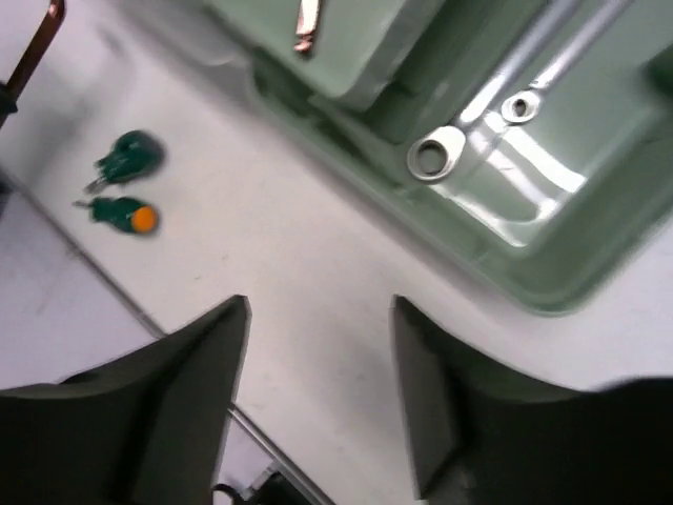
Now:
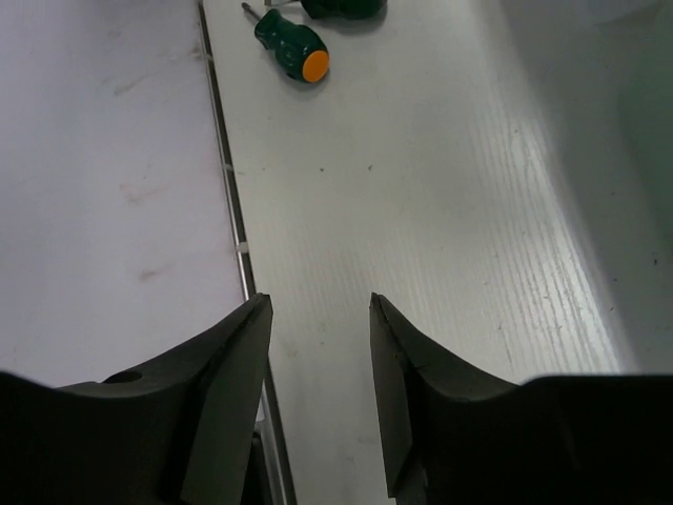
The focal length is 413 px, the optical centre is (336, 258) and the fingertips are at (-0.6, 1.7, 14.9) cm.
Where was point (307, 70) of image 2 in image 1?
[140, 226]
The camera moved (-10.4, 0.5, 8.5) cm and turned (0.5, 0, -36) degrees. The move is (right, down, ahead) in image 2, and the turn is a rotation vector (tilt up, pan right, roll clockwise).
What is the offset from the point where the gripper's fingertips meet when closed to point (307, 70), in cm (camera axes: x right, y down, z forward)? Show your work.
Match in image 1: (140, 226)
Lens distortion: small
Corrected for the turn = (140, 226) rotated by (-0.5, 0, 36) degrees = (195, 121)
Shift in x = 195 − 307 = -112 px
Pixels from centre = 195 − 336 = -141 px
Depth = (focal length × move right − pixels from centre × move ahead) ÷ shift = (413 × (-10.4) − (-141) × 8.5) ÷ (-112) = (-4295.2 − (-1198.5)) ÷ (-112) = -3096.7 ÷ (-112) = 27.6 cm
Right of the camera = (x − centre x) × depth ÷ focal length = (307 − 336) × 27.6 ÷ 413 = -1.9 cm
Down from the camera = (y − centre y) × depth ÷ focal length = (70 − 258) × 27.6 ÷ 413 = -12.6 cm
From the fingertips = (right, down, depth) − fingertips = (-1.9, -12.6, 27.6) − (-0.6, 1.7, 14.9) = (-1.3, -14.3, 12.7) cm
Between the fingers? no
